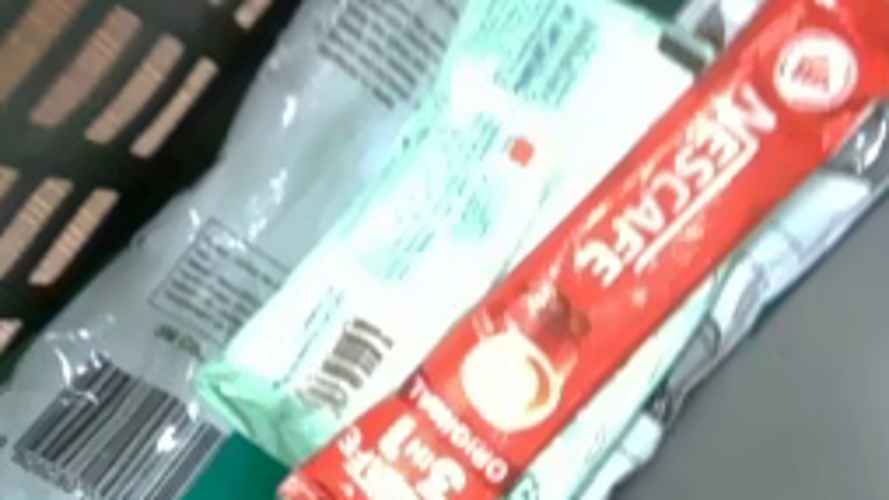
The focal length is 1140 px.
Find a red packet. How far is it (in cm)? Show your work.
Position in the image: (404, 480)
Edge pixels: (559, 225), (658, 323)
Size in pixels = sqrt((658 - 559)**2 + (323 - 225)**2) = 139 px
Actual size ~ 2.6 cm
Depth = focal length * actual size / size in pixels = 1140 * 2.6 / 139 = 21.3 cm
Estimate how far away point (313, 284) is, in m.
0.230
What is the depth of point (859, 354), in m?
0.247
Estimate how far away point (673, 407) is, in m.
0.237
